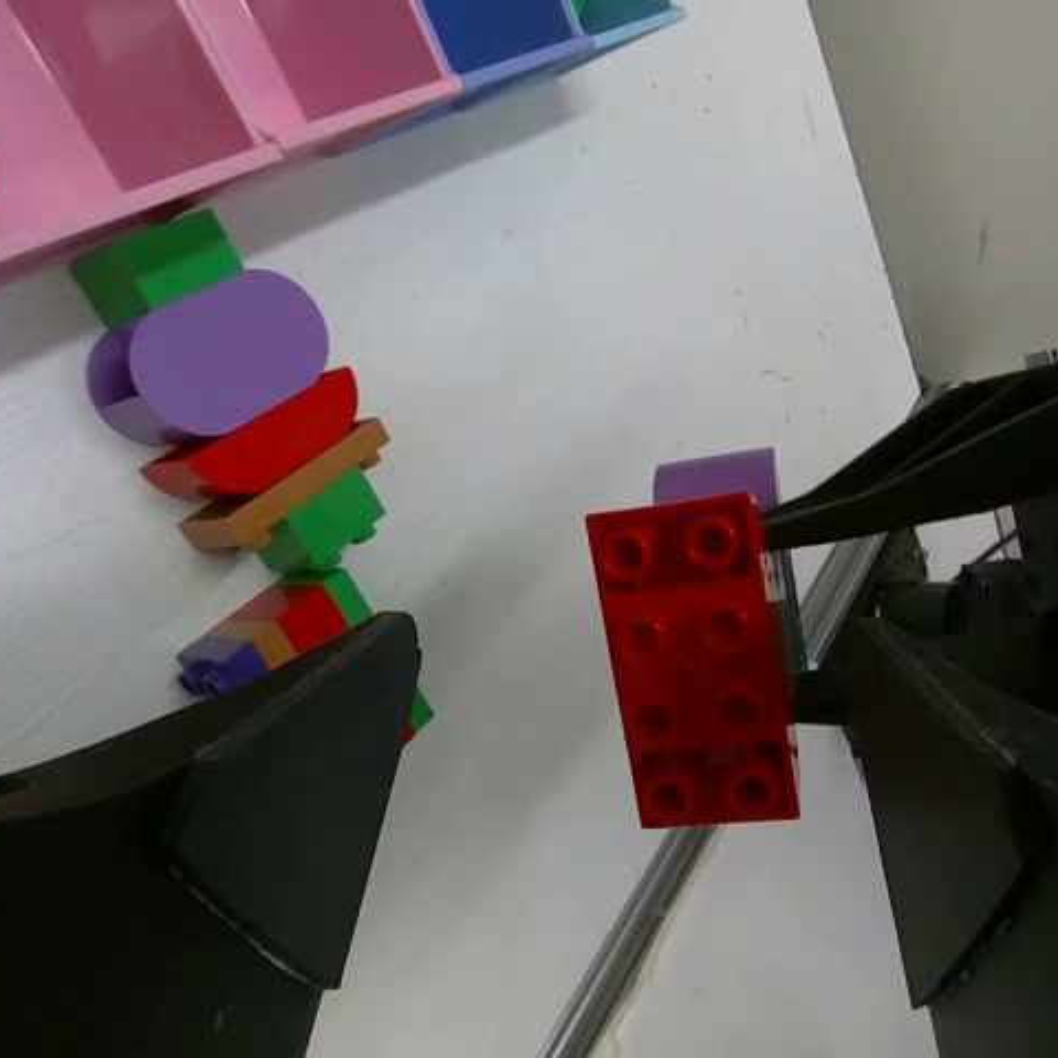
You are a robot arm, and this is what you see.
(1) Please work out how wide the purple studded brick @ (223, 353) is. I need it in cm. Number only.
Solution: 3.8
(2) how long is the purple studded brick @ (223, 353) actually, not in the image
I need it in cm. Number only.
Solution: 6.9
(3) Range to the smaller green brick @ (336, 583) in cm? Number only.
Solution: 27.8
